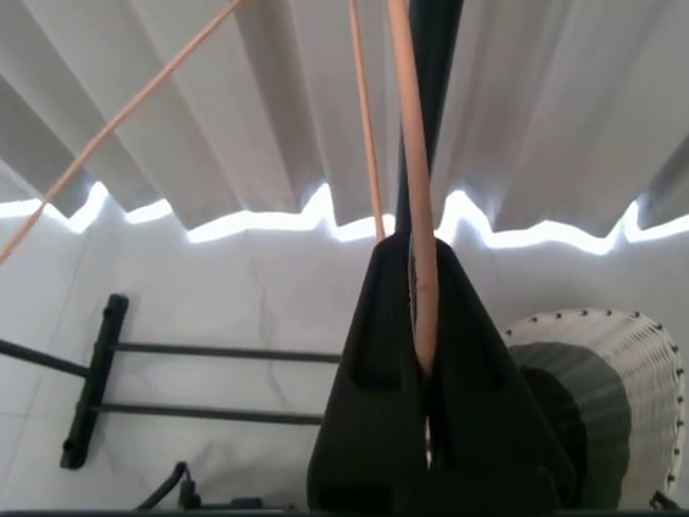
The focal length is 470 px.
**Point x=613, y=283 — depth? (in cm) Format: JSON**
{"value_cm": 113.4}

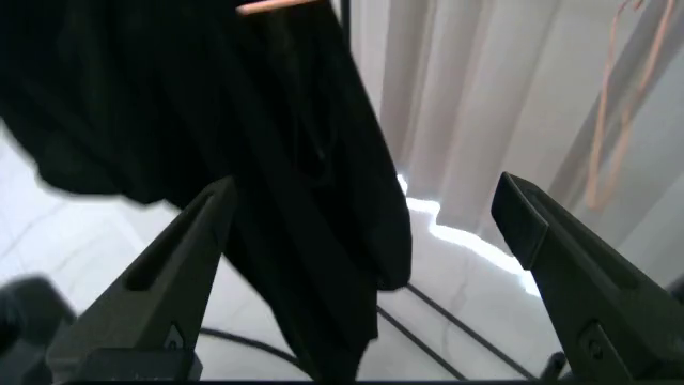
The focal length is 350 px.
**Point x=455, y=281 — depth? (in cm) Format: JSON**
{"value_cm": 125.1}

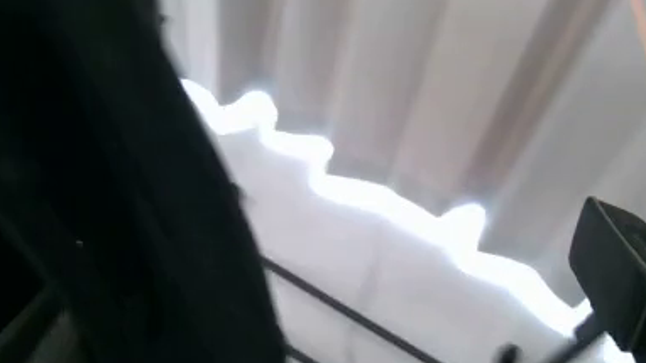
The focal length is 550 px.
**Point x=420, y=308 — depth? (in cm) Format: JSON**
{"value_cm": 118.9}

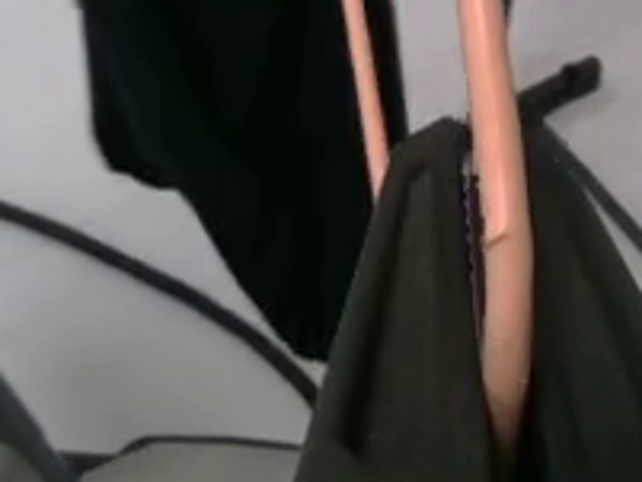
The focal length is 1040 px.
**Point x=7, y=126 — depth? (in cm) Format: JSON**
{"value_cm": 133.9}

